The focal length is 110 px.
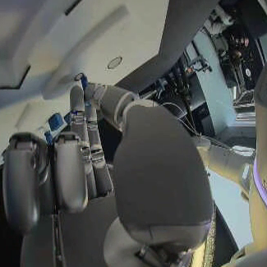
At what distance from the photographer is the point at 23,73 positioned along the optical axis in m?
0.04

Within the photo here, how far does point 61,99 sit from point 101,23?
102 millimetres

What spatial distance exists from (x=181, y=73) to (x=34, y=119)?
0.67 meters

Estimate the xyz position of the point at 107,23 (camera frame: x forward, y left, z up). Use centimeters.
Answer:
(7.2, 1.9, 7.3)

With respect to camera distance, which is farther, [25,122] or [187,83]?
[187,83]

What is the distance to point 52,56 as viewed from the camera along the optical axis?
0.199ft

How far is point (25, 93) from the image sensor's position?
6.9 centimetres

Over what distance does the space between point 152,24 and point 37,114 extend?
0.588ft

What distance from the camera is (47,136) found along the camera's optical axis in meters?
0.17

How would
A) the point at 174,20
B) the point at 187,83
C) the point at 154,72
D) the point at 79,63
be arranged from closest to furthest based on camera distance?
1. the point at 79,63
2. the point at 174,20
3. the point at 154,72
4. the point at 187,83

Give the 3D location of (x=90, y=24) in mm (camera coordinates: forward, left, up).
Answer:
(62, 29, 66)

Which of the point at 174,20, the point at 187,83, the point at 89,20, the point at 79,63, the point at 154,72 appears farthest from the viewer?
the point at 187,83

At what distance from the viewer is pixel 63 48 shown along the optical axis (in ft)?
0.21

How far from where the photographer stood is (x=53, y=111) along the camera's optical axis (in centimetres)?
13.6

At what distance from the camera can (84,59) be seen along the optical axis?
9.1 centimetres

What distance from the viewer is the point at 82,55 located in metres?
0.08

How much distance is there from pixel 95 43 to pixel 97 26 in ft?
0.05

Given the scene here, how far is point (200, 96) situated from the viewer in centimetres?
137.7

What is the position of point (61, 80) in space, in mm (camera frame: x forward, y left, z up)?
(93, 74, 45)

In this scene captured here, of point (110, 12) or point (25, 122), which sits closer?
point (110, 12)

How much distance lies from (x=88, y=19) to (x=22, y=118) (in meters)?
0.12

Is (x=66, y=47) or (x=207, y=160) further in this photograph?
(x=207, y=160)

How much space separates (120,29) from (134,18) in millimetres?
18
